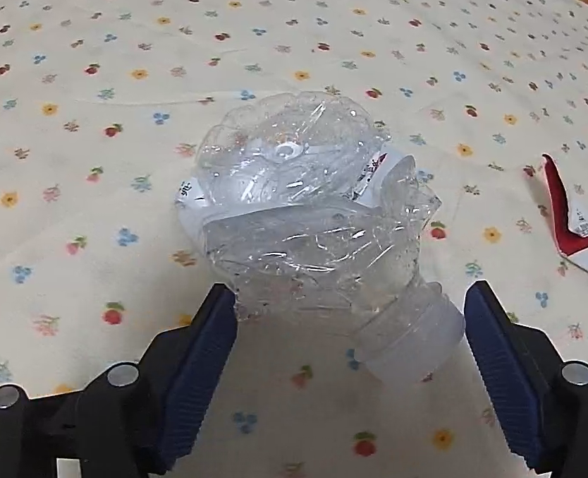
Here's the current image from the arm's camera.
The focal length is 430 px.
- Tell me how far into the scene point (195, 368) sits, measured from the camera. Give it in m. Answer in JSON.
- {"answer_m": 0.090}
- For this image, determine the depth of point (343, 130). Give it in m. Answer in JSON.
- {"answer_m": 0.136}
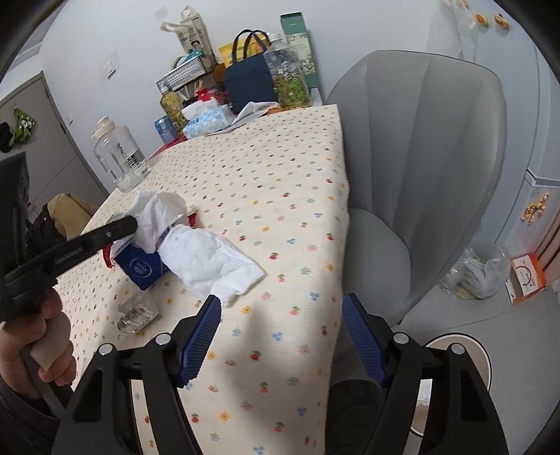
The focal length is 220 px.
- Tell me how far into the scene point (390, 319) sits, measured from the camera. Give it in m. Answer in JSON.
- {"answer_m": 0.388}
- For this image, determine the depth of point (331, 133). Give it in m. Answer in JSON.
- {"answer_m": 0.353}
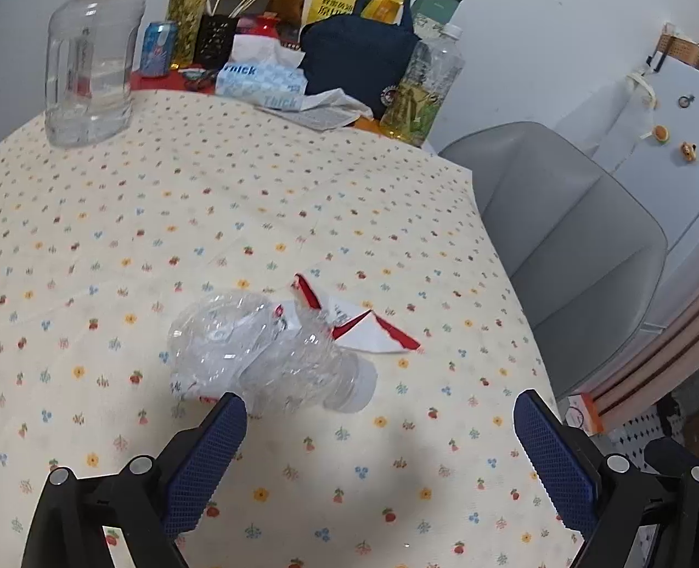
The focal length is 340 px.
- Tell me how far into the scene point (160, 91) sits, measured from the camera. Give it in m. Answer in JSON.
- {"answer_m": 0.392}
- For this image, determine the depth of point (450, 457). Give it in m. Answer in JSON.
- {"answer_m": 0.177}
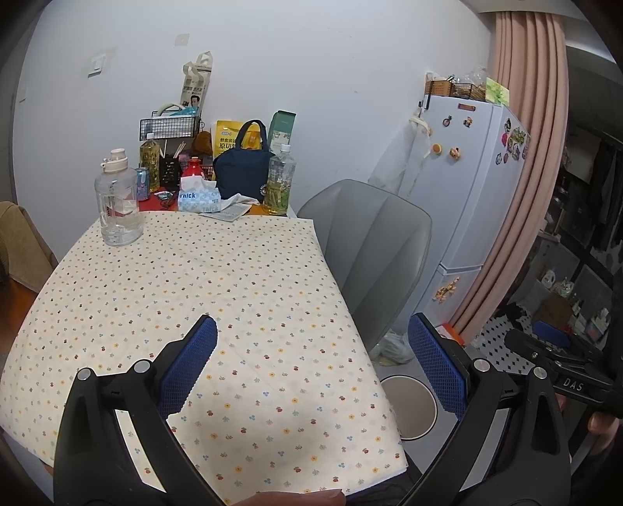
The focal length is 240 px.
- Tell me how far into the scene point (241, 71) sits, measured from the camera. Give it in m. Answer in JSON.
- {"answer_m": 0.831}
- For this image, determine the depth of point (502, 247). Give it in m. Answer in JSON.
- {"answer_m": 1.089}
